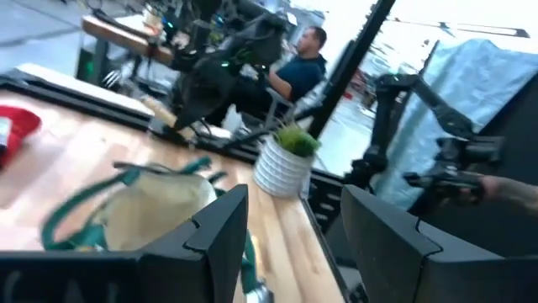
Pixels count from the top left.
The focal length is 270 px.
- tool tip to the bag at (x=128, y=223): 344 mm
